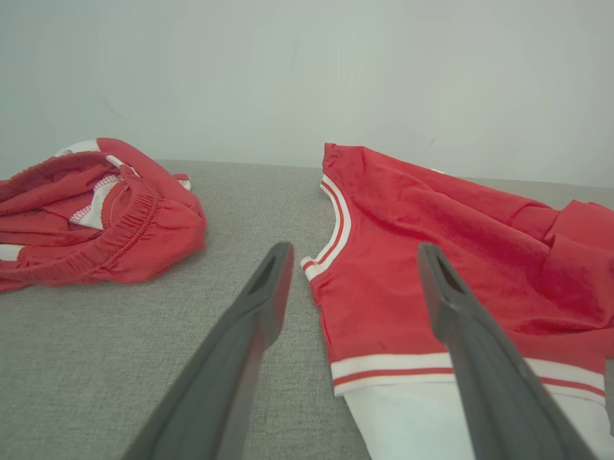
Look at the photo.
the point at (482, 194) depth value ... 0.286m
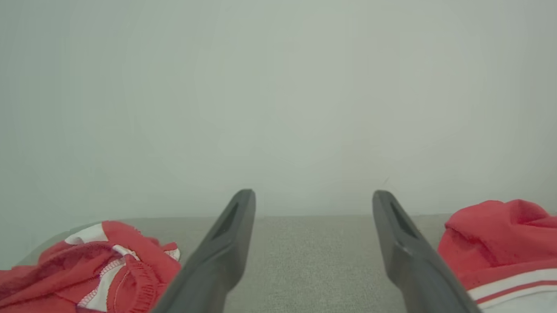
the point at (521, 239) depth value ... 0.239m
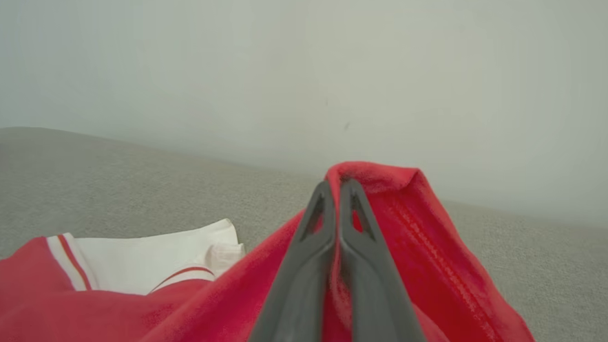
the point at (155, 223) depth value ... 0.321m
